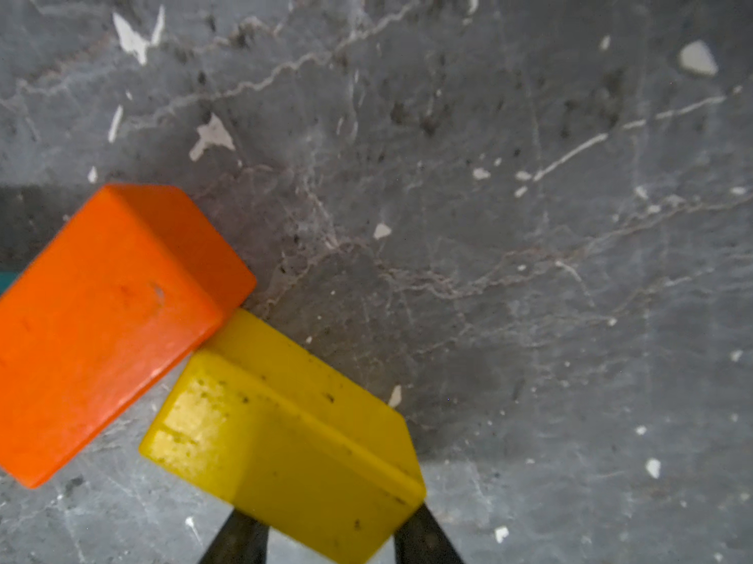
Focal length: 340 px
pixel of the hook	No hook visible.
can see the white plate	False.
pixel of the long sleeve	Not in this picture.
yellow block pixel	(283, 446)
